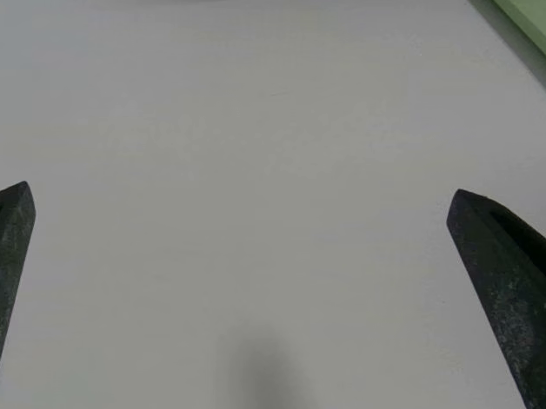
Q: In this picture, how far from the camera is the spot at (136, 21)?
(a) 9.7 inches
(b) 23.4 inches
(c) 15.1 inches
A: (c) 15.1 inches
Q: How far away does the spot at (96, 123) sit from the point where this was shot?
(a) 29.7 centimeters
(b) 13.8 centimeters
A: (a) 29.7 centimeters
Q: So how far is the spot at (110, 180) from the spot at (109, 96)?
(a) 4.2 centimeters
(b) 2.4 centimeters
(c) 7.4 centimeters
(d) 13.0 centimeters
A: (c) 7.4 centimeters
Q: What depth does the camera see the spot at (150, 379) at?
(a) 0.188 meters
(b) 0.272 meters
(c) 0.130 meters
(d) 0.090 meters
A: (a) 0.188 meters
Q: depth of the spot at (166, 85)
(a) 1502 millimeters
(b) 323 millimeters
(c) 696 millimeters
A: (b) 323 millimeters
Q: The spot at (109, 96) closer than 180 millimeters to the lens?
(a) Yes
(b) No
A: (b) No
